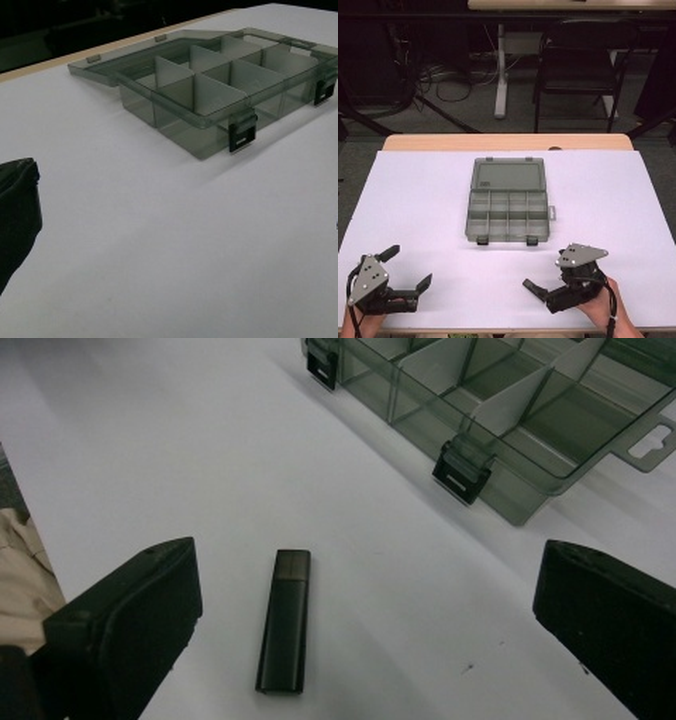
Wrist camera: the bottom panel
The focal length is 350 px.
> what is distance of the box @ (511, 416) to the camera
Around 19.3 cm.
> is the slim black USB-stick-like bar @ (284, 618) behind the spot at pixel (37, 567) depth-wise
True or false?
False.
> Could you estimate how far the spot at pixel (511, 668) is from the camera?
Around 14.2 cm.
